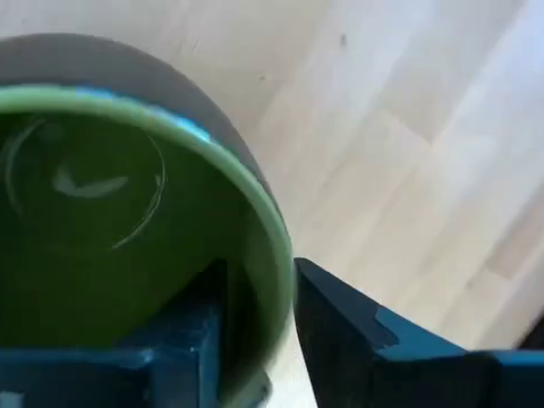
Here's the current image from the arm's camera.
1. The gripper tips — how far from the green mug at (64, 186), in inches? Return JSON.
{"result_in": 3.7}
